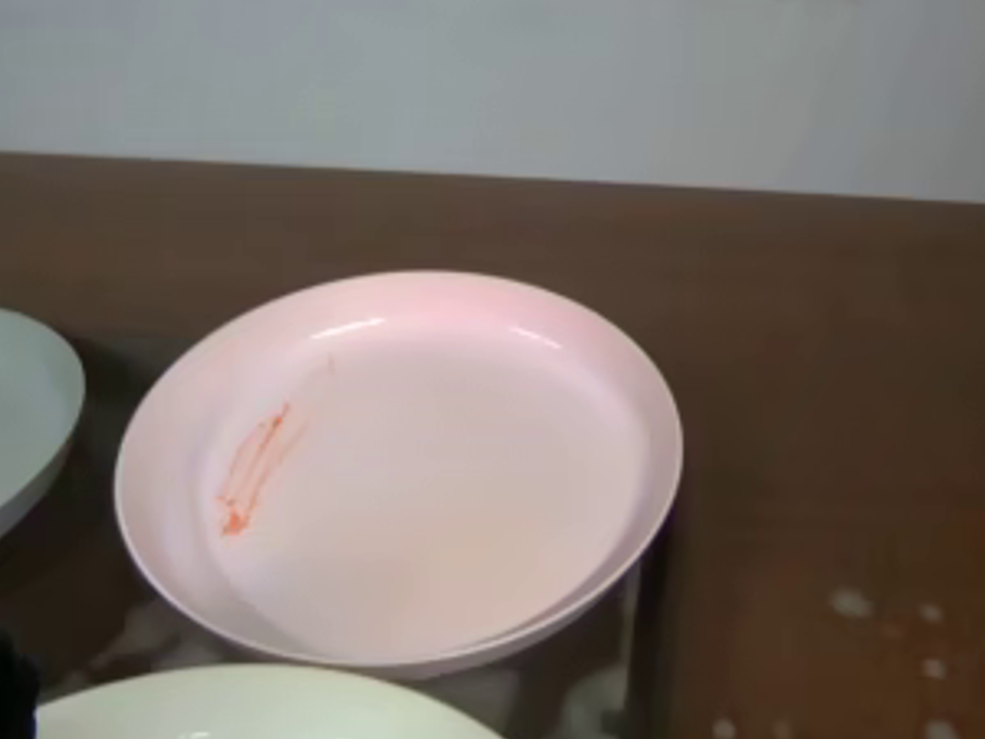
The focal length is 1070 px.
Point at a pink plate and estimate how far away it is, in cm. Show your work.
Pixel: (398, 471)
Edge pixels: (116, 472), (681, 472)
Apparent span = 681 − 116 = 565 px
Actual span ≈ 18.4 cm
Depth = focal length × actual span ÷ apparent span = 1070 × 18.4 ÷ 565 = 34.8 cm
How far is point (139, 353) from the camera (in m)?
0.46
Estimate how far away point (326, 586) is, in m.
0.33
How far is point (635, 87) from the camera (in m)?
0.60
